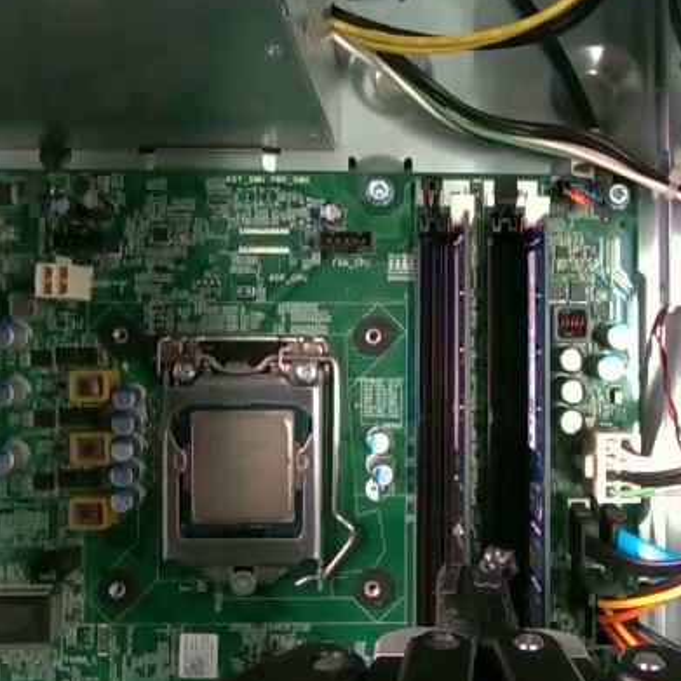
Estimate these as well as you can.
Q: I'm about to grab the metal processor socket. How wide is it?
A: 0.050 m
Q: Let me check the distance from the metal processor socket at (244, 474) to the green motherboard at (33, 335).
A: 0.076 m
